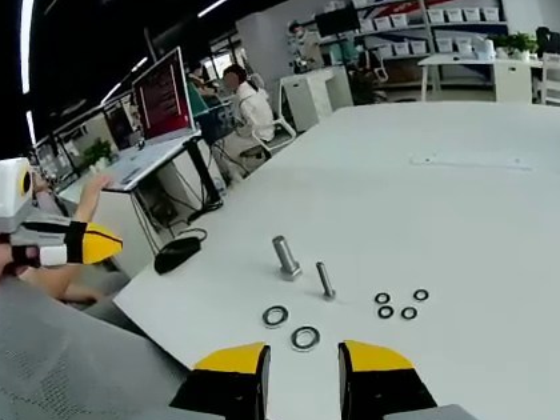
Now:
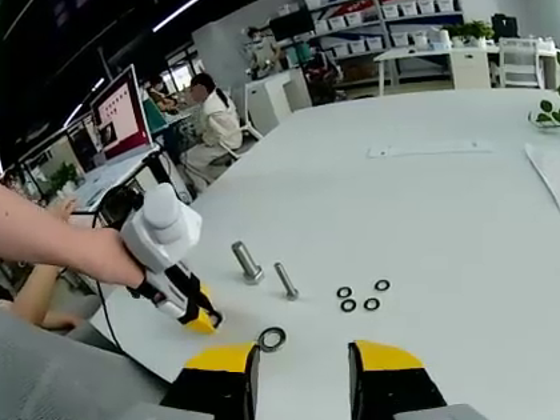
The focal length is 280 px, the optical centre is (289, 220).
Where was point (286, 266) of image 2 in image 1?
[326, 265]
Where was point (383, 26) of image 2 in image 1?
[428, 30]
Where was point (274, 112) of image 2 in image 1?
[314, 108]
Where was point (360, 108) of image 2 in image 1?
[403, 113]
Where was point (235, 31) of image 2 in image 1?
[280, 23]
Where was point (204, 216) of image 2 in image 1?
[241, 207]
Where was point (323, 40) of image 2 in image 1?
[367, 39]
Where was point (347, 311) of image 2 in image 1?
[384, 317]
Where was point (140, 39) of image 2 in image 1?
[185, 23]
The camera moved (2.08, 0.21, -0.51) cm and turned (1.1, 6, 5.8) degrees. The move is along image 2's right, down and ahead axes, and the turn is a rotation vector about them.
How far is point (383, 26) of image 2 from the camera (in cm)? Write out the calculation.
Match in image 1: (428, 30)
Lens distortion: too large to triangulate
Depth by eye ≈ 469.3 cm
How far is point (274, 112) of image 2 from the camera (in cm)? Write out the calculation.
Match in image 1: (314, 108)
Lens distortion: too large to triangulate
Depth by eye ≈ 398.4 cm
